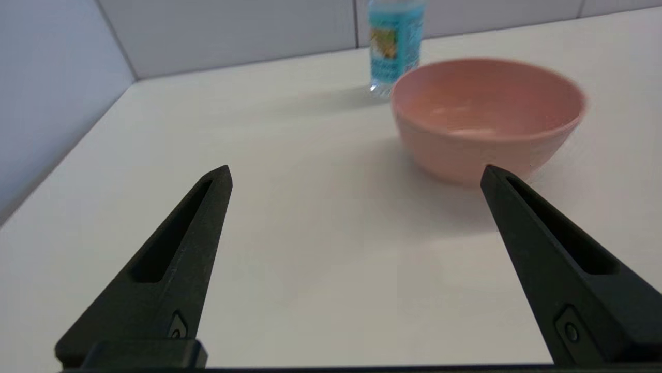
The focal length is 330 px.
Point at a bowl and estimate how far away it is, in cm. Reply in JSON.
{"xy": [488, 112], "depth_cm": 33.6}
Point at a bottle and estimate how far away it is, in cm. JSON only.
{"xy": [394, 14], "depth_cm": 36.8}
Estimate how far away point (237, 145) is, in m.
0.393
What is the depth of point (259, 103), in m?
0.471
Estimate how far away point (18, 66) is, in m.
0.388
